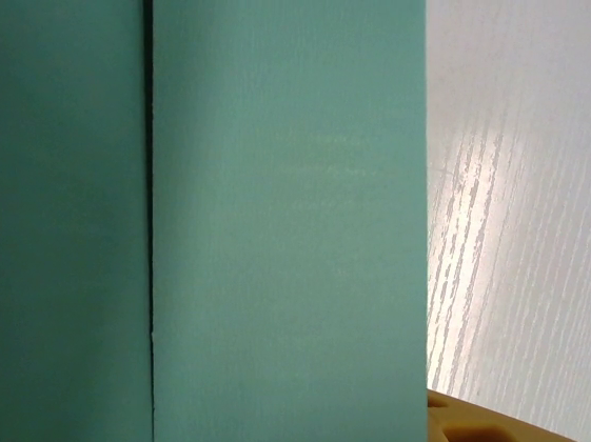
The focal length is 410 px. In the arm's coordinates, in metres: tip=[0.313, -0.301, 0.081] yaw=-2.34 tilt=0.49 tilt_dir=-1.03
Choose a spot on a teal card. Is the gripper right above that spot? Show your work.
Teal card: pixel (290, 194)
Spot straight below the gripper: (293, 405)
Error right in the picture ≈ -0.005 m
Error up in the picture ≈ 0.041 m
Picture right, in the arm's axes = (cos(yaw), sin(yaw)) = (cos(-2.34), sin(-2.34)) = (-0.696, -0.718)
Picture up, in the arm's axes = (-sin(yaw), cos(yaw)) = (0.718, -0.696)
Move = error right × picture right + error up × picture up = -0.005 × (-0.696, -0.718) + 0.041 × (0.718, -0.696) = (0.033, -0.025) m
New position = tip + move = (0.313, -0.301) + (0.033, -0.025) = (0.346, -0.326) m
Distance to move = √(0.033² + (-0.025)²) = 0.041 m
Lined up (within 0.02 m)? 0.041 ≥ 0.02, so no
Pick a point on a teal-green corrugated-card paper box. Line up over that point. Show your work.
Teal-green corrugated-card paper box: pixel (200, 336)
Spot straight below the gripper: (293, 405)
Error right in the picture ≈ -0.017 m
Error up in the picture ≈ 0.022 m
Picture right, in the arm's axes = (cos(yaw), sin(yaw)) = (cos(-2.34), sin(-2.34)) = (-0.696, -0.718)
Picture up, in the arm's axes = (-sin(yaw), cos(yaw)) = (0.718, -0.696)
Move = error right × picture right + error up × picture up = -0.017 × (-0.696, -0.718) + 0.022 × (0.718, -0.696) = (0.028, -0.003) m
New position = tip + move = (0.313, -0.301) + (0.028, -0.003) = (0.341, -0.304) m
Distance to move = √(0.028² + (-0.003)²) = 0.028 m
Lined up before moving (within 0.02 m)? 0.028 ≥ 0.02, so no
